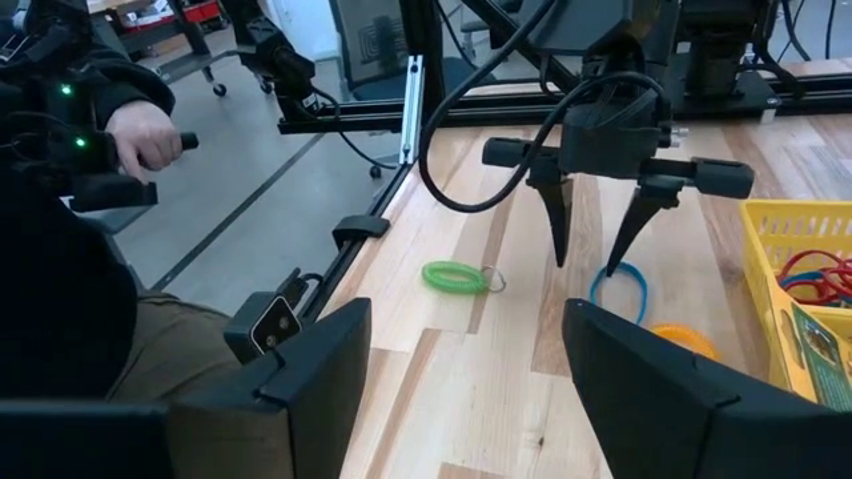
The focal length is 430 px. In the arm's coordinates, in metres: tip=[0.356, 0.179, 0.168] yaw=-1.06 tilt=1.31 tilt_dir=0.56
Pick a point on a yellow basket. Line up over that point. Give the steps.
Yellow basket: at (791, 226)
Going straight down, the gripper lands: below the picture
Gap right in the picture ≈ 0.233 m
Gap up in the picture ≈ 0.183 m
Picture right, in the arm's axes = (cos(yaw), sin(yaw)) = (cos(-1.06), sin(-1.06)) = (0.489, -0.872)
Picture up, in the arm's axes = (-sin(yaw), cos(yaw)) = (0.872, 0.489)
Move = gap right * picture right + gap up * picture up = 0.233 * (0.489, -0.872) + 0.183 * (0.872, 0.489) = (0.274, -0.114) m
Goal = tip + move = (0.356, 0.179) + (0.274, -0.114) = (0.630, 0.065) m
Distance to move = sqrt(0.274^2 + (-0.114)^2) = 0.297 m
Lined up to begin with (within 0.02 m)? 0.297 >= 0.02, so no
